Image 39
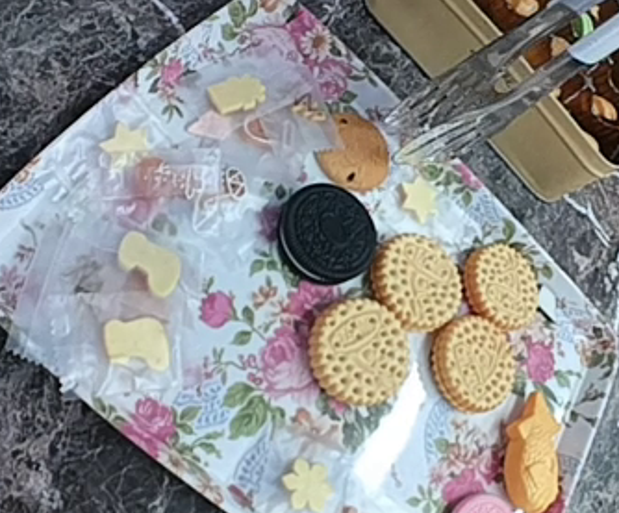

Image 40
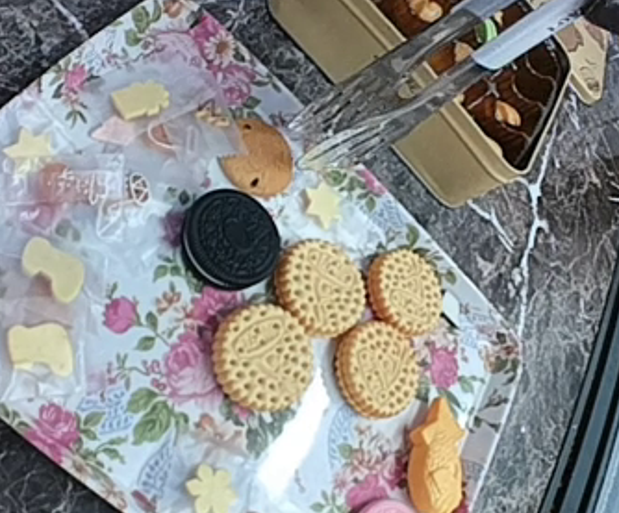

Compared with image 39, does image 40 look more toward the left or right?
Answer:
Right.
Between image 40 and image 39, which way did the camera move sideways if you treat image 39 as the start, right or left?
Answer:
Right.
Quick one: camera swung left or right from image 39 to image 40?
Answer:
Right.
